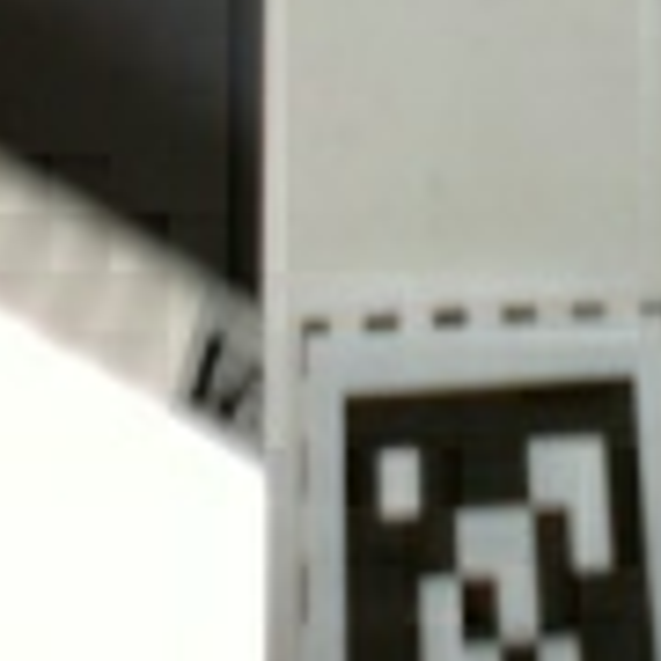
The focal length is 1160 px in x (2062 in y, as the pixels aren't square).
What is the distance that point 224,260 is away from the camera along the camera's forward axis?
0.705 ft

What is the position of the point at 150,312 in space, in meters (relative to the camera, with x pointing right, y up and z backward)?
(-0.032, 0.002, -0.207)

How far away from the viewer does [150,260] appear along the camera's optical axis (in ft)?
0.693

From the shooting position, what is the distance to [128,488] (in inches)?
8.59

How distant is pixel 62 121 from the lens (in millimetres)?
211

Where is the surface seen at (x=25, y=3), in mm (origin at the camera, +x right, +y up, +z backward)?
(-53, 32, -206)

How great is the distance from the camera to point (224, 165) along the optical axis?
0.690 ft

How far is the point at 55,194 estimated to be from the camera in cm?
21.3

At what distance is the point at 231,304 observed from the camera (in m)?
0.213

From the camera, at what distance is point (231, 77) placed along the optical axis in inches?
8.12

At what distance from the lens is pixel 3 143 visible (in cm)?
21.3
